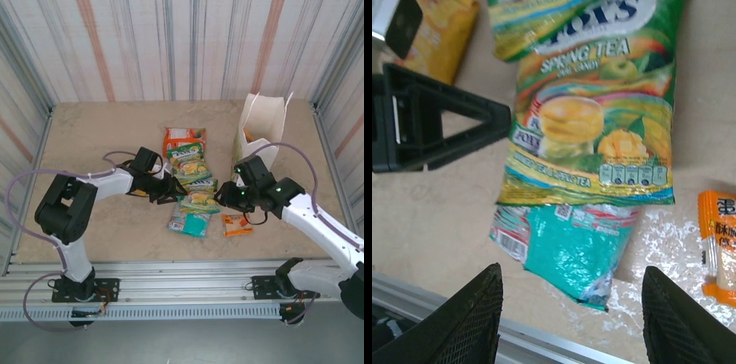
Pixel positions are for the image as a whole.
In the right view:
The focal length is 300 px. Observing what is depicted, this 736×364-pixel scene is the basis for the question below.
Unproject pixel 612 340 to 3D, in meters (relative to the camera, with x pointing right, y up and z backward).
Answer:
(0.051, -0.138, -0.256)

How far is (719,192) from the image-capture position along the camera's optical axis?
0.613 feet

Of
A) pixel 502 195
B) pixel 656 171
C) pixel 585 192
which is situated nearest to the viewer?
pixel 656 171

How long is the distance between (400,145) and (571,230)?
0.413 feet

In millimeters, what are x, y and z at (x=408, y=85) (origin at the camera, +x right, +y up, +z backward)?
(-92, 61, -192)

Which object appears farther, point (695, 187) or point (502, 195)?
point (502, 195)

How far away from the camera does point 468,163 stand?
333 millimetres

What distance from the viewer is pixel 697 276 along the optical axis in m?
0.208

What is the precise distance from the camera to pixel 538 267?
24.7 centimetres

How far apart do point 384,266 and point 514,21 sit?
424mm

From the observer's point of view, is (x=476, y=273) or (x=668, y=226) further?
(x=476, y=273)

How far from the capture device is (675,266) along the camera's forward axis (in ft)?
0.710

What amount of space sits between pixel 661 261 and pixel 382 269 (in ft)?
1.448

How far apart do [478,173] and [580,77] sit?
0.173 metres

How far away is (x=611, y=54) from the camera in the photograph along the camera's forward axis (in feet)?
0.620

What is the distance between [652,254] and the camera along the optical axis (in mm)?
225

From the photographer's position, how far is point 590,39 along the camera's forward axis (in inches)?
7.90

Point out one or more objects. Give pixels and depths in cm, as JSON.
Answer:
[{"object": "teal packet", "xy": [573, 250], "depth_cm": 22.3}]
